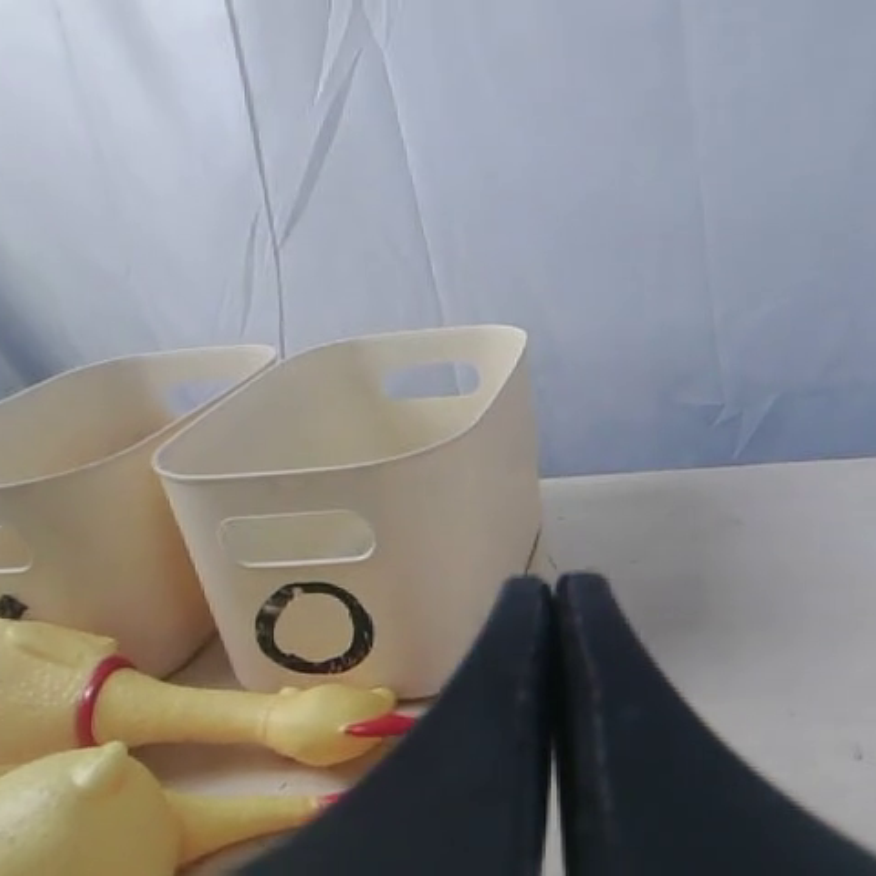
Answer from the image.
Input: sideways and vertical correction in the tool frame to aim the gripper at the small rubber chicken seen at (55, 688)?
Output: 9.4 inches left / 8.4 inches down
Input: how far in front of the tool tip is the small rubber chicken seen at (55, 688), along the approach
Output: 10.5 inches
